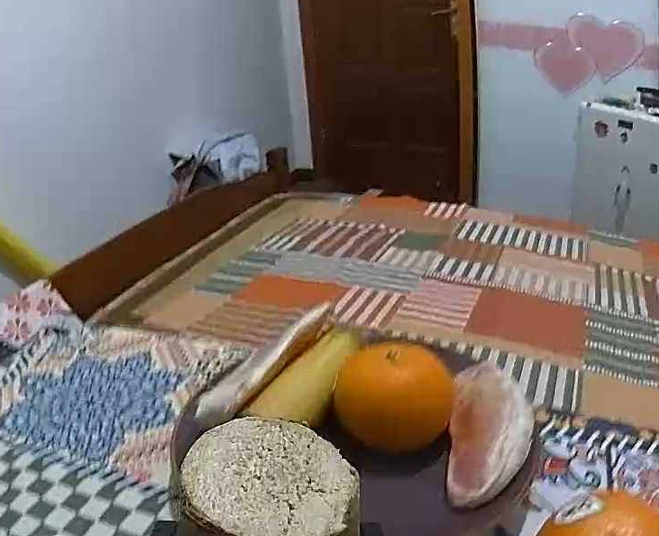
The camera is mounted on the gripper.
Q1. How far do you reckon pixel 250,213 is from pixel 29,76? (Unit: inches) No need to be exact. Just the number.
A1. 31

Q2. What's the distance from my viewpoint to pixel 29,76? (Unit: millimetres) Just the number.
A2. 1382

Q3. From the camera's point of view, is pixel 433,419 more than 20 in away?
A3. No.

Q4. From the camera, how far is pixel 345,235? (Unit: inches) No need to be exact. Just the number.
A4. 47

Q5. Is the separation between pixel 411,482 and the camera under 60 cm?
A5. Yes.

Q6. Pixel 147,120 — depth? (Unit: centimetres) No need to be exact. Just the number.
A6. 190

